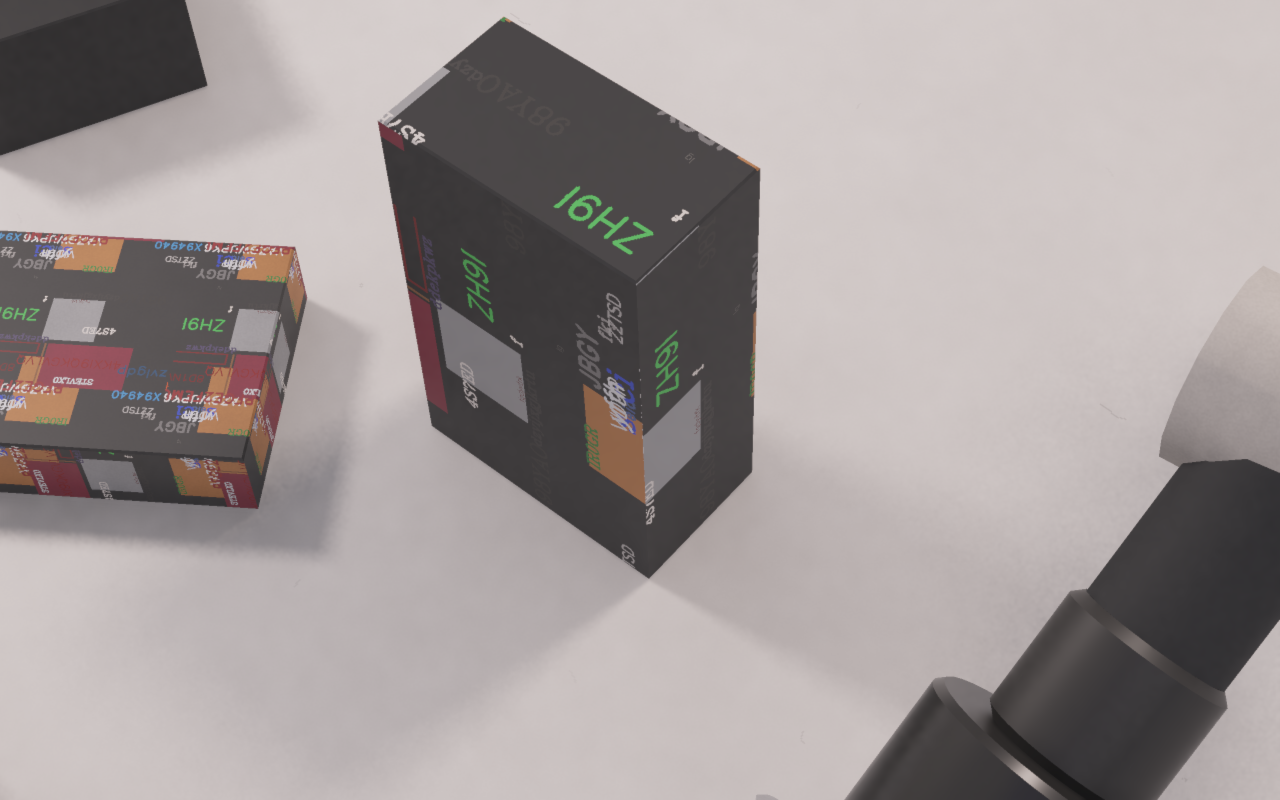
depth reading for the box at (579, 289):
26.3 inches
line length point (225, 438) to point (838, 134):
11.3 inches
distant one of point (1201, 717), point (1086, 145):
point (1086, 145)
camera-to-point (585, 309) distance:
26.6 inches
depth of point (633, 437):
28.0 inches
